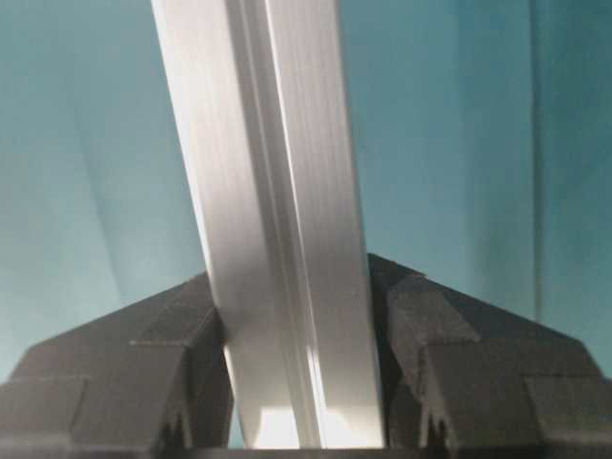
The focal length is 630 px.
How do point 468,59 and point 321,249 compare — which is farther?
point 468,59

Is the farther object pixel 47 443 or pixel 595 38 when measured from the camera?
pixel 595 38

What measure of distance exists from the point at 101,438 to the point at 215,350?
3.9cm

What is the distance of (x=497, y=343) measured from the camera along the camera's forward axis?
9.0 centimetres

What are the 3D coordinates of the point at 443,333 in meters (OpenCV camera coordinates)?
(0.021, 0.016, 0.095)

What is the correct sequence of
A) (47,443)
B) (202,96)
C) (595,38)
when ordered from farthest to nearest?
(595,38), (202,96), (47,443)

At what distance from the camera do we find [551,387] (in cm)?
7.8

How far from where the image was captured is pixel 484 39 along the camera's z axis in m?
0.439

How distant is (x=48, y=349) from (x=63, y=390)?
0.012 metres

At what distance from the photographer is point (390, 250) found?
501 mm

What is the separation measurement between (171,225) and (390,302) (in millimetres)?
388

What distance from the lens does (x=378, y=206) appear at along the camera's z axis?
0.489m

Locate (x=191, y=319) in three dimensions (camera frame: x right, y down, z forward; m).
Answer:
(-0.019, 0.015, 0.104)

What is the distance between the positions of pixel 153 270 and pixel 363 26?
0.807 ft

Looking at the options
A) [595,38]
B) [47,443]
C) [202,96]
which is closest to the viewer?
[47,443]

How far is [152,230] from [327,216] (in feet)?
1.280

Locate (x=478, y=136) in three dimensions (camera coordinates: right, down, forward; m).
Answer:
(0.127, -0.069, 0.463)

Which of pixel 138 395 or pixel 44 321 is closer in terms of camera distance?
pixel 138 395

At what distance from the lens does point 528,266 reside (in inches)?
19.39

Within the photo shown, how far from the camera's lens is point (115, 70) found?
447 millimetres

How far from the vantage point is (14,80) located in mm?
448

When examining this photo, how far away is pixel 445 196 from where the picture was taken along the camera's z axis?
0.483 m

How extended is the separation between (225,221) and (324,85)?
1.21 inches
